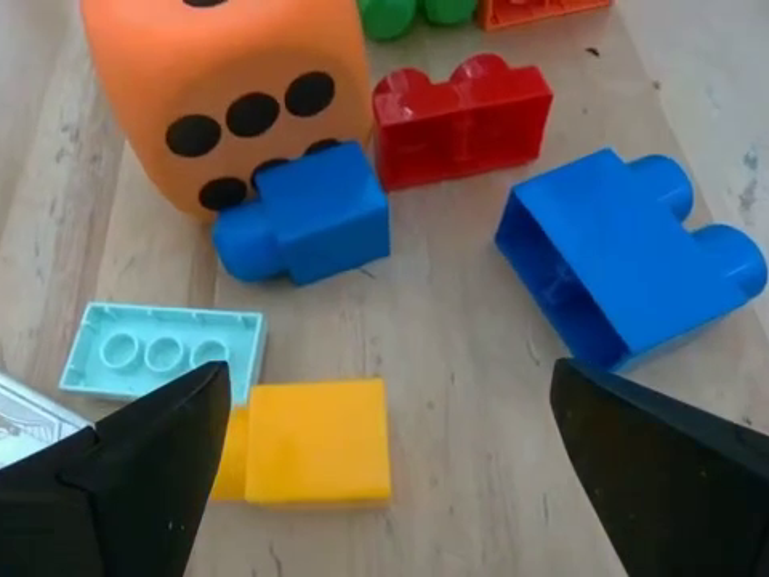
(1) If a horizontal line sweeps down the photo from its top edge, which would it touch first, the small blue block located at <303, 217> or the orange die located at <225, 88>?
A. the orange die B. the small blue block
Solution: A.
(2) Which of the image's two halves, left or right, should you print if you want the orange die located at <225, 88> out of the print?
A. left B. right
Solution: B.
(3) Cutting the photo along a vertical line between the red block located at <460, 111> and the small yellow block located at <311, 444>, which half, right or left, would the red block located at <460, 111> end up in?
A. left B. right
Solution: B.
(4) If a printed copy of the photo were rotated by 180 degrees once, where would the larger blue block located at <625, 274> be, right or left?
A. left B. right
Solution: A.
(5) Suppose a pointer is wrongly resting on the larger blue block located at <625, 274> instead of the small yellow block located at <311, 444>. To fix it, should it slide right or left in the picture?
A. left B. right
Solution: A.
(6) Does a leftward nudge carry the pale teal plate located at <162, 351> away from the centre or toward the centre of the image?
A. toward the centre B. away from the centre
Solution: B.
